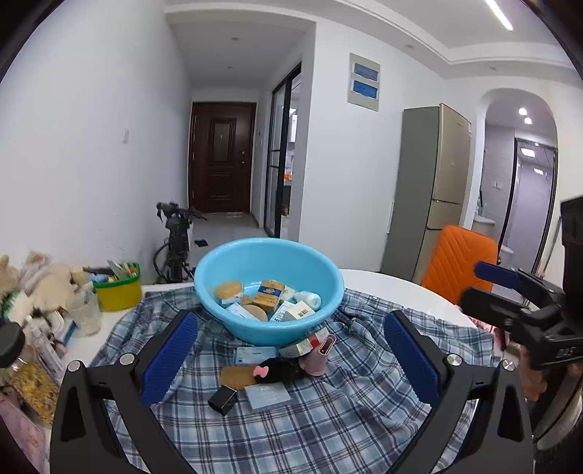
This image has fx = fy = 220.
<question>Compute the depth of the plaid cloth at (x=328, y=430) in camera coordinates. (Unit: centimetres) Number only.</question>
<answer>24.6</answer>
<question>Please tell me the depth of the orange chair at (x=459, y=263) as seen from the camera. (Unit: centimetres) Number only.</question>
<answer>83.9</answer>
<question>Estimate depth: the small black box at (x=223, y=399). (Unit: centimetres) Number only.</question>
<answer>26.1</answer>
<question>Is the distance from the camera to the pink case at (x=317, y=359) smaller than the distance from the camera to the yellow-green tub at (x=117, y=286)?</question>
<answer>Yes.</answer>
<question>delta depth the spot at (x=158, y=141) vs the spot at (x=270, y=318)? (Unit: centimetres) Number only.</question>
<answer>116.7</answer>
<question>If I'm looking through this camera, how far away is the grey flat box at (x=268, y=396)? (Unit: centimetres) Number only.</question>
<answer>28.7</answer>
